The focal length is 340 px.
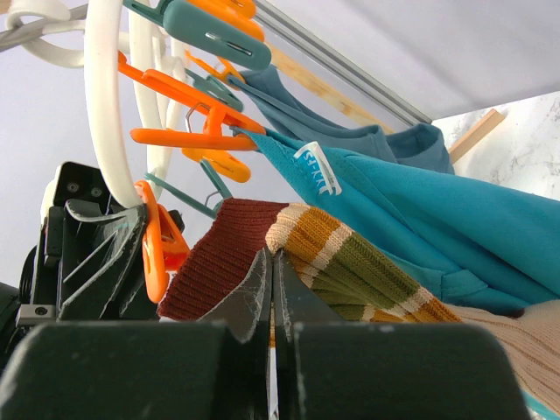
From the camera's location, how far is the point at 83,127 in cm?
61.4

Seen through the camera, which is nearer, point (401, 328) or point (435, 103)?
point (401, 328)

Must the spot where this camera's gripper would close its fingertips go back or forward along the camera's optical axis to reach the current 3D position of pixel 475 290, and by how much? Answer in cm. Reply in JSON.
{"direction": "forward", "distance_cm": 4.4}

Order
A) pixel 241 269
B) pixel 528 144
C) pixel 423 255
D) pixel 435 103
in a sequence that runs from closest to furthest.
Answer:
pixel 241 269, pixel 423 255, pixel 528 144, pixel 435 103

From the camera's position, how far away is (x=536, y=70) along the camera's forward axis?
496 millimetres

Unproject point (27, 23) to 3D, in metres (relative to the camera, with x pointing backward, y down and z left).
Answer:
(-0.233, -0.129, 0.173)

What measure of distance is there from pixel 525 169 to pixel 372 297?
0.481 meters

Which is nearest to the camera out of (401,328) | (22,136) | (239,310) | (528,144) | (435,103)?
(401,328)

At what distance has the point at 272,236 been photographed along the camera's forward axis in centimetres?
14.2

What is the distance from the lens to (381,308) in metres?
0.144

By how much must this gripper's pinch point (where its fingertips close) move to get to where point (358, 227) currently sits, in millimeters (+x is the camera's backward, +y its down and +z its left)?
(-42, -12, -46)

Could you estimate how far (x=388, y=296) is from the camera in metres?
0.138

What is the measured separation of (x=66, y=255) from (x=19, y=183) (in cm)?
49.5

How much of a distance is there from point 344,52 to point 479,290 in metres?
0.622

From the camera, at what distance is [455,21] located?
486 mm

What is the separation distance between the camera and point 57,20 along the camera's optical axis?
0.749 ft

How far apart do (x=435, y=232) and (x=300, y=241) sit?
0.328 feet

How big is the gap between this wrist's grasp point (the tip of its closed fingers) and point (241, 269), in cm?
2.0

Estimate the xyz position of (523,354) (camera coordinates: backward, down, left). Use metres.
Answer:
(-0.160, 0.068, -0.116)

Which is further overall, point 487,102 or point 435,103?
point 435,103

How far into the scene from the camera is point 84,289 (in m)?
0.182

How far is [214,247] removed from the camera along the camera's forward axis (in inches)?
6.34

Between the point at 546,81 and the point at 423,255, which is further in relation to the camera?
the point at 546,81

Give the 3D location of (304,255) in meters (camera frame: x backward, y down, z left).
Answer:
(-0.139, 0.018, -0.011)

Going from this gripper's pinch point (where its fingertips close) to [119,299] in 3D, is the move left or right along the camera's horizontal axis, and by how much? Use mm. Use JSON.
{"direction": "left", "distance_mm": 90}

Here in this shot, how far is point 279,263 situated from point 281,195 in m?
0.602

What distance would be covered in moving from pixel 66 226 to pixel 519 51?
0.595 metres
